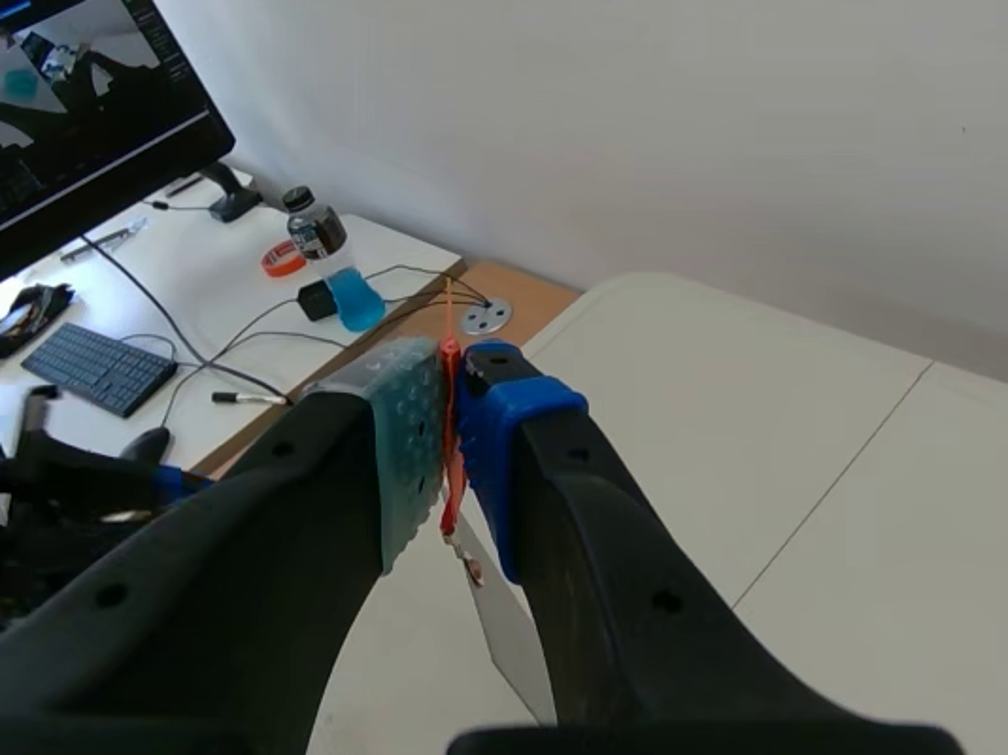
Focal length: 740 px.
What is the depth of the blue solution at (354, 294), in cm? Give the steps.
True size ~ 9.3 cm
Edges: (342, 270), (370, 327)
Apparent size = sqrt((370 - 342)**2 + (327 - 270)**2) = 64 px
Distance = focal length * true size / apparent size = 740 * 9.3 / 64 = 107.5 cm
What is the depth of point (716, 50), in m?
0.62
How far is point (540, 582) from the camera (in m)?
0.09
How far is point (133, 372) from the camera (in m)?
1.17
